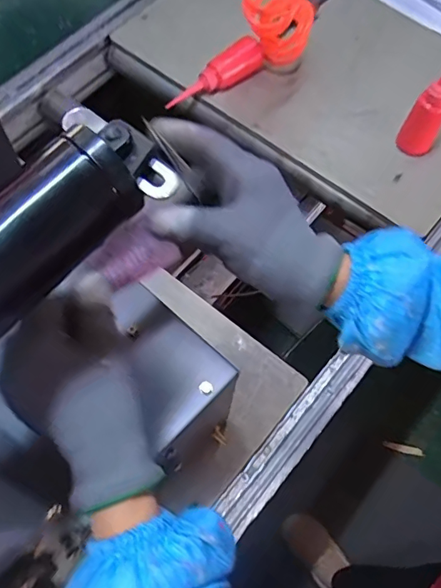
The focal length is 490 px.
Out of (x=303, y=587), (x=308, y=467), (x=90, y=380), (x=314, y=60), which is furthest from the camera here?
(x=308, y=467)

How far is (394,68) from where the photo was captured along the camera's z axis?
81.5cm

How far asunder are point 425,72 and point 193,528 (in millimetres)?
810

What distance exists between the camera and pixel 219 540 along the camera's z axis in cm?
27.6

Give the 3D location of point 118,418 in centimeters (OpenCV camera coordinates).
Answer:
(-5.8, 7.1, 27.1)

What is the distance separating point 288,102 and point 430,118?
0.684ft

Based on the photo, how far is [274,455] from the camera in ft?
1.788

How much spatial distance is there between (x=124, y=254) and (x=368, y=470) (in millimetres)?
1131

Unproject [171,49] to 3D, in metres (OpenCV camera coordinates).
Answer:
(-0.083, -0.412, 0.855)

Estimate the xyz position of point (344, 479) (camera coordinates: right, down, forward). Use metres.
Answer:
(0.320, 0.479, 1.237)

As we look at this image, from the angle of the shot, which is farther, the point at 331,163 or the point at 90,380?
the point at 331,163

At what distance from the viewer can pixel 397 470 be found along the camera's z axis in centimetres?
126.1

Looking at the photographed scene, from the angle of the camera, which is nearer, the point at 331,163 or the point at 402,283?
the point at 402,283

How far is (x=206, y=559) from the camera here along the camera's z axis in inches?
10.28

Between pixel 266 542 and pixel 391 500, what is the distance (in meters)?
0.340

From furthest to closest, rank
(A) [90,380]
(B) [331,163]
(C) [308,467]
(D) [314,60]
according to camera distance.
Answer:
1. (C) [308,467]
2. (D) [314,60]
3. (B) [331,163]
4. (A) [90,380]

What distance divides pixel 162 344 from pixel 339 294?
214mm

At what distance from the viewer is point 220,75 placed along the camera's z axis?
2.486ft

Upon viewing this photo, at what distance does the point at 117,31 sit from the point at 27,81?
0.177m

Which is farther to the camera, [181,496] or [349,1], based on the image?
[349,1]

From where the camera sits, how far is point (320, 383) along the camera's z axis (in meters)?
0.585

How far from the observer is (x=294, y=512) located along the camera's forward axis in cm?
117.0

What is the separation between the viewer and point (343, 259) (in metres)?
0.332
